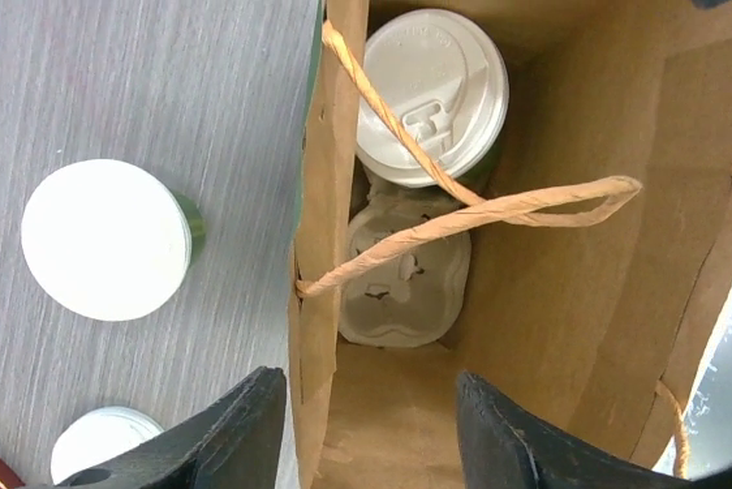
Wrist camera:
- Width of the white lid at (106, 234) please. Tell me briefly.
- 0.089 m, roughly.
- What's the depth to the white lid at (106, 234)? Tell me briefly.
- Somewhere near 0.279 m.
